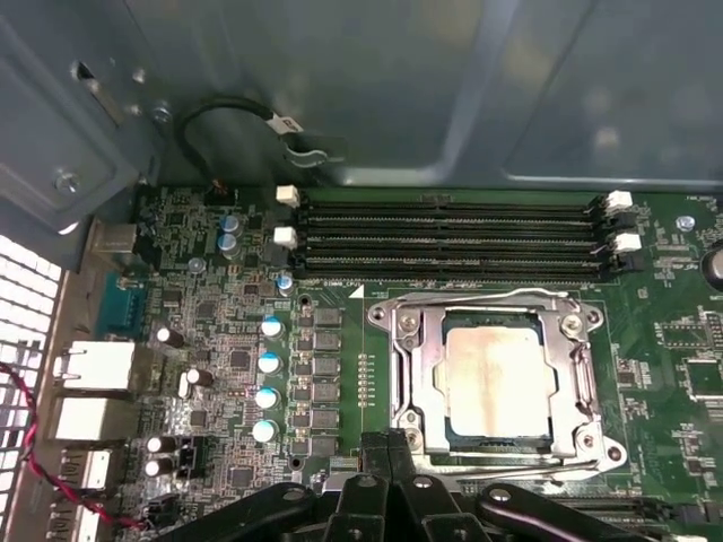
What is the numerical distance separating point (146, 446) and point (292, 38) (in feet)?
0.520

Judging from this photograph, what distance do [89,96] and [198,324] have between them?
9.7cm

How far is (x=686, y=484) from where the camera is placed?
0.174m

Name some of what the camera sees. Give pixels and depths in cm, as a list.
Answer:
- cpu cover [588,385]: 18.1 cm

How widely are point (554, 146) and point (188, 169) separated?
0.518ft

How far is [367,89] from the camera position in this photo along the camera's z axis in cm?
16.0

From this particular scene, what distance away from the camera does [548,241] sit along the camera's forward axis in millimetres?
206

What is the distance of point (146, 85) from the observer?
15.1 cm

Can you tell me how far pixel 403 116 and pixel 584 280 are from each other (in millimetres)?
108

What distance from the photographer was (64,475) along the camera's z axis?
0.521 ft

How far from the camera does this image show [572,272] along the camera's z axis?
0.655 feet

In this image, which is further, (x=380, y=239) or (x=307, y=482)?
(x=380, y=239)

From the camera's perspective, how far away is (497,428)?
17.2cm

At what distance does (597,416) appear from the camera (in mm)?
177

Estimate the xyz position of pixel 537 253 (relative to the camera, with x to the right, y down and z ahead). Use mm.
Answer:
(80, -10, 201)

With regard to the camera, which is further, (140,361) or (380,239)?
(380,239)

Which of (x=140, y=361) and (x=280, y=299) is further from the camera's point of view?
(x=280, y=299)

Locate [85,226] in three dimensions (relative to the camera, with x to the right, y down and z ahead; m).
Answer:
(-0.107, -0.019, 0.173)
